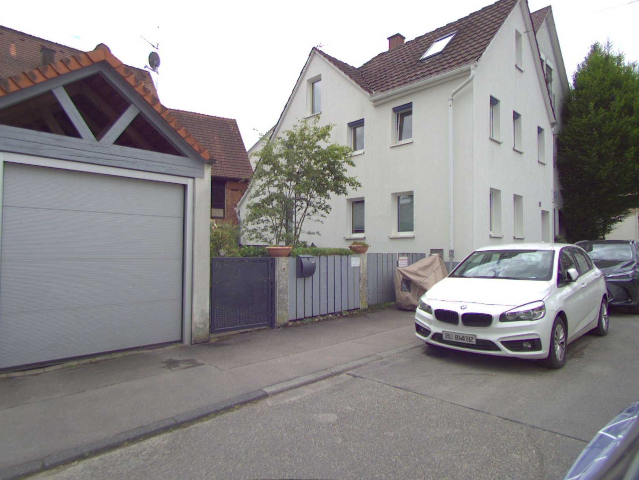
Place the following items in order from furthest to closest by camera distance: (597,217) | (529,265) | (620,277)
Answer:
(597,217), (620,277), (529,265)

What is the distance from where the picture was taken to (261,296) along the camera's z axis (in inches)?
277

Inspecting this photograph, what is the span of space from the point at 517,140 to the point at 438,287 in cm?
881

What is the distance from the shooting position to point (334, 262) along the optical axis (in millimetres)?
8289

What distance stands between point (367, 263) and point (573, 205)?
1559cm

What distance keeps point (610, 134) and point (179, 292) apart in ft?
64.6

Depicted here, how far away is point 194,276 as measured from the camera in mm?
6059

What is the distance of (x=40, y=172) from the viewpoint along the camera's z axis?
4719mm

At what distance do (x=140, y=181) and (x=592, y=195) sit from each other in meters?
21.1

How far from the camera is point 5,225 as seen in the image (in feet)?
14.1

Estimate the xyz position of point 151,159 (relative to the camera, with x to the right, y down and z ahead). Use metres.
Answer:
(-2.43, -1.11, 5.58)

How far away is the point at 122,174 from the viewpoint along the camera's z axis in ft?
17.6

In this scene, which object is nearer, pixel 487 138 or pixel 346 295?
pixel 346 295

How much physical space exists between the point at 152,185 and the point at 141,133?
4.04ft

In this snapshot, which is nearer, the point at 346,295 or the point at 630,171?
the point at 346,295

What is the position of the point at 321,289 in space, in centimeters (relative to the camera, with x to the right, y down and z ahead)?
(3, 97, 804)

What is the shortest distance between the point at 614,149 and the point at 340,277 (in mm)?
16246

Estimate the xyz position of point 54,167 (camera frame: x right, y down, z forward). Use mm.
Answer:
(-3360, -879, 4801)

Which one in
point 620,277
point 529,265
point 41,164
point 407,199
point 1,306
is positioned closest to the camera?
point 1,306

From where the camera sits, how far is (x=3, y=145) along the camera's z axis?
4.33 metres

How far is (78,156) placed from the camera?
193 inches

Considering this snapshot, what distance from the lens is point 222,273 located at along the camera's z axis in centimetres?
653

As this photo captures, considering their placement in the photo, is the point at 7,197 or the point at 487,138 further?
the point at 487,138
